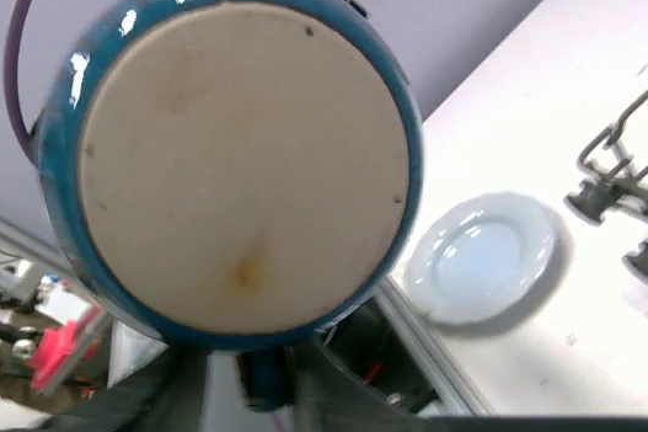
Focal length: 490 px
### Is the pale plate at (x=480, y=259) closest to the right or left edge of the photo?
right

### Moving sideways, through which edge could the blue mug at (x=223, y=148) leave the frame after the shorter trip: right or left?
left

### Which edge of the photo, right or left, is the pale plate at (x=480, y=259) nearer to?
right

